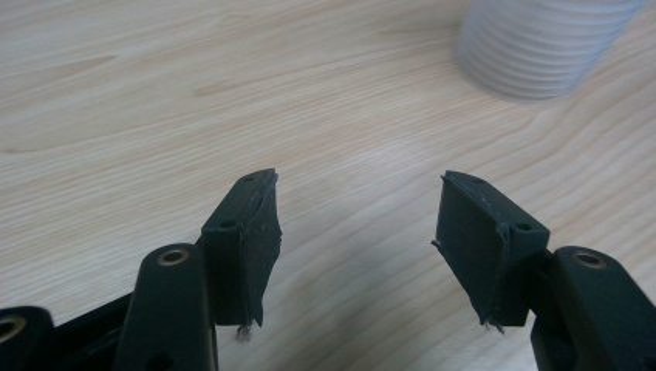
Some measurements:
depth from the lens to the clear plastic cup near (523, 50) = 15.7 cm.
